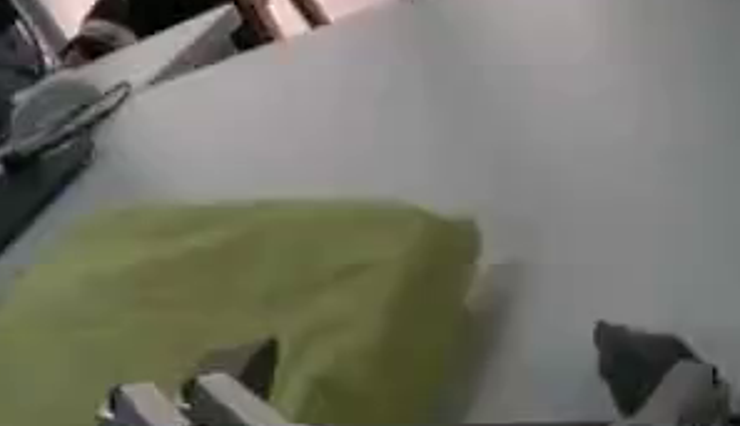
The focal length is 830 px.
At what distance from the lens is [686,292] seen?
0.746 ft

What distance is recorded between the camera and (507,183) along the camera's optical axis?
12.87 inches

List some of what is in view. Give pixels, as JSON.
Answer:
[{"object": "shirt", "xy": [178, 367]}]

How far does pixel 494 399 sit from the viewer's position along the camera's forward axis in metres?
0.23

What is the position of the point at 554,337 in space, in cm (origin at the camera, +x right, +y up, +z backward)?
(5.4, -3.6, -24.0)

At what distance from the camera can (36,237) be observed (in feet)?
1.93

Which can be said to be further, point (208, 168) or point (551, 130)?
point (208, 168)

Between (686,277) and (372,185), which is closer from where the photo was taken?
(686,277)

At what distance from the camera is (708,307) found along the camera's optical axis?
8.61 inches

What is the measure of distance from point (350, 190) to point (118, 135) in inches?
15.19

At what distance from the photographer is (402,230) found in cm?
27.6

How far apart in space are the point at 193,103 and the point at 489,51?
0.31 meters

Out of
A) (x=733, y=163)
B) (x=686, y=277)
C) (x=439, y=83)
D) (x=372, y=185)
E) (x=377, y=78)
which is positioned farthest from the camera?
(x=377, y=78)

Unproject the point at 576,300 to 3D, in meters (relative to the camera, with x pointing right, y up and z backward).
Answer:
(0.063, -0.026, -0.248)

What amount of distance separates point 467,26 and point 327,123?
0.344ft

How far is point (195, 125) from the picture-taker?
617mm

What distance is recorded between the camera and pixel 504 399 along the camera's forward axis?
0.758ft

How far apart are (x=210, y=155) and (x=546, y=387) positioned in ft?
1.19
